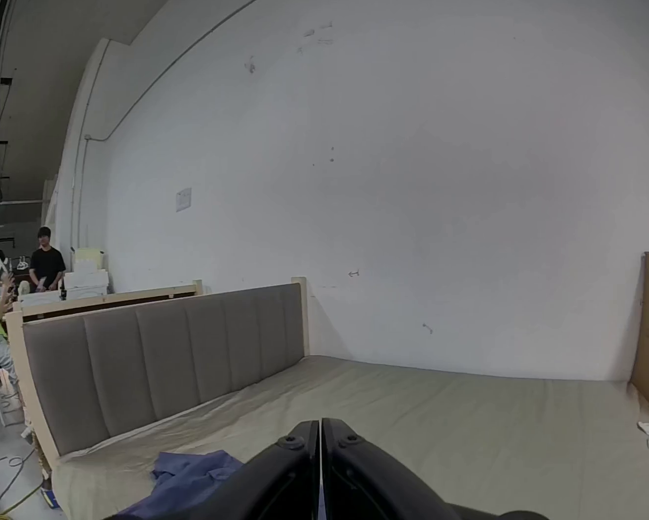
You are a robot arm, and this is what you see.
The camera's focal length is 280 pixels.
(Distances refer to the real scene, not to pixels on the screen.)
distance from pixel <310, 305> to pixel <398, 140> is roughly 0.88 m
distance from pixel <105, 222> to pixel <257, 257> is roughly 3.40 m
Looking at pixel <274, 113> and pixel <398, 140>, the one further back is pixel <274, 113>.
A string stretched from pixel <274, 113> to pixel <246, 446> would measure 1.63 m.
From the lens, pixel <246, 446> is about 0.56 m away.
